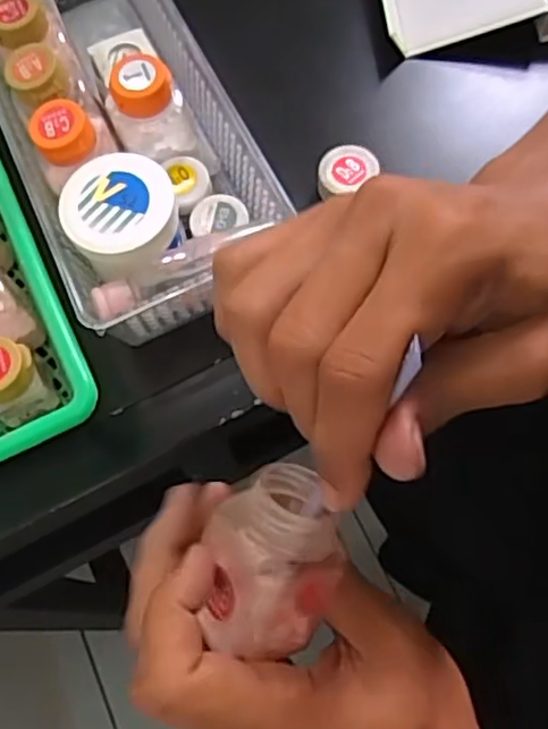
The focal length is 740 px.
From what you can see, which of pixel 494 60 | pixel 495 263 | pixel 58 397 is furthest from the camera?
pixel 494 60

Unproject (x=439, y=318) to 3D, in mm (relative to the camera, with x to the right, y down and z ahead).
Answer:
(47, -14, 207)

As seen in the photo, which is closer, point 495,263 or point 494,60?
point 495,263

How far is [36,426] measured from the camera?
331 millimetres

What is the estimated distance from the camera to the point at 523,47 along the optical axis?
0.443 m

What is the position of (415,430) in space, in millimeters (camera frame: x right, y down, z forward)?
(41, 18, 213)

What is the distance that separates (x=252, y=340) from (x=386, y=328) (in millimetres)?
50

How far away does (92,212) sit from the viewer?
34.9cm

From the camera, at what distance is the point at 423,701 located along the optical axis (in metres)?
0.261

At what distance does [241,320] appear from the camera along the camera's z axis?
0.235 m

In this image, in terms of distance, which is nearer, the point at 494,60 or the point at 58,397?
the point at 58,397

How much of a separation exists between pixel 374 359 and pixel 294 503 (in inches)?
3.46

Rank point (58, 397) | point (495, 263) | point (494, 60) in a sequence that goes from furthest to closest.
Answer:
point (494, 60), point (58, 397), point (495, 263)

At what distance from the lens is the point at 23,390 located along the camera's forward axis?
0.352 metres

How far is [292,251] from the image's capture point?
0.247 metres

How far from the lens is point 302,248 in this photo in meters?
0.245

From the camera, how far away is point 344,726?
24.6 centimetres

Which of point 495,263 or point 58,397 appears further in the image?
point 58,397

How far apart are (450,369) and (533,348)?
0.087ft

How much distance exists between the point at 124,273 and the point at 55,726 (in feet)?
2.256

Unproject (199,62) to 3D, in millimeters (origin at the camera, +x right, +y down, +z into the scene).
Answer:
(-40, -164, 388)

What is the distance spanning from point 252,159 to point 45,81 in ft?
0.370

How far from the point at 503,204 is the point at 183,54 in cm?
24.4
